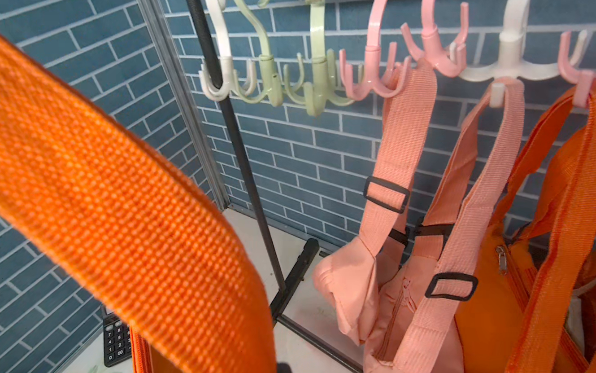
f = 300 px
I want to know how far the strap at (63, 186) is from the camera.
A. 53 mm
B. 180 mm
C. 97 mm
D. 333 mm
A. 53 mm
I want to know how far pixel (591, 196) is from the camera.
A. 230 mm
B. 385 mm
A. 230 mm
I want to know how far pixel (376, 85) is from the camera.
A. 72 mm
B. 178 mm
C. 281 mm
D. 113 mm
C. 281 mm
I want to know how far pixel (580, 93) is from the camera.
A. 398 mm
B. 131 mm
C. 228 mm
C. 228 mm
I want to know how far pixel (296, 222) is from the camera.
A. 1801 mm
B. 828 mm
C. 175 mm
D. 381 mm
B. 828 mm
I want to know how far pixel (369, 247) is from the camera.
A. 538 mm
B. 246 mm
C. 364 mm
C. 364 mm
